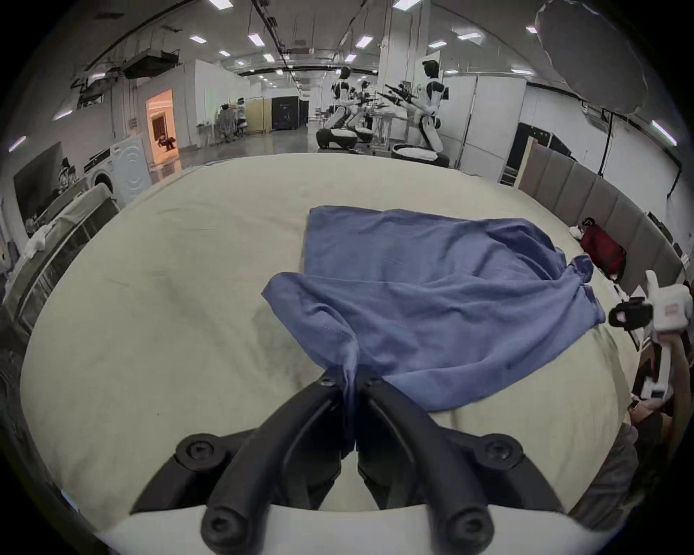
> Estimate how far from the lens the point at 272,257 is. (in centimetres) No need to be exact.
25 centimetres
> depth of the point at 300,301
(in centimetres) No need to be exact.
18 centimetres
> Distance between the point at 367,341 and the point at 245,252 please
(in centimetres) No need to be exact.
20 centimetres
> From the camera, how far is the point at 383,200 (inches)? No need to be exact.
16 inches
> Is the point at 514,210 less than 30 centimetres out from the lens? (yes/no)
no
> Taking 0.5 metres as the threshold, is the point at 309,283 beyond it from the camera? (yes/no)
no
